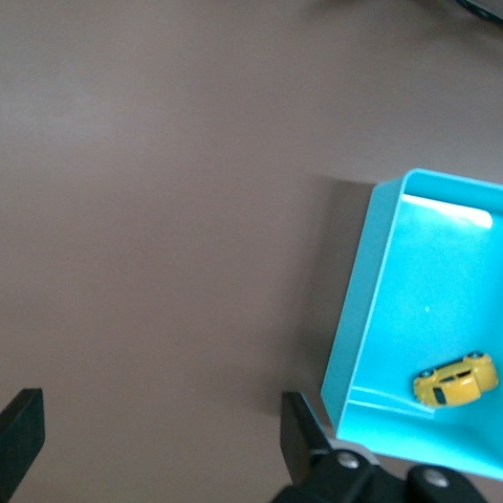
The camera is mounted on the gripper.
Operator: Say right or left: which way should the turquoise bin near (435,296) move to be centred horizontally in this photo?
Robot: Left.
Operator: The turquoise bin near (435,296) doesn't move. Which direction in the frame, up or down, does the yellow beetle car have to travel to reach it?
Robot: Up.
